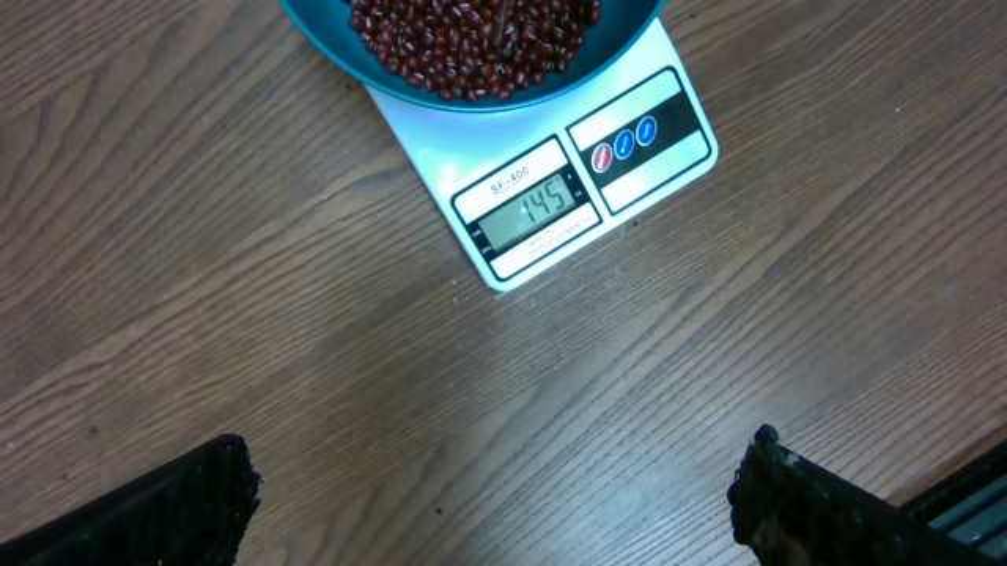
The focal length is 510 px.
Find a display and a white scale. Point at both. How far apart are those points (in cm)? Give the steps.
Display: at (543, 203), depth ≈ 28.5 cm
White scale: at (543, 172), depth ≈ 27.9 cm
Offset across the image ≈ 1.6 cm
Depth offset = 28.5 - 27.9 = 0.6 cm
Total distance = √(offset across the image² + depth offset²) = √(1.6² + 0.6²) = 1.7 cm
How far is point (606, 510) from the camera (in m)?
0.33
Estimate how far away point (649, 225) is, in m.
0.31
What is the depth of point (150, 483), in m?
0.07
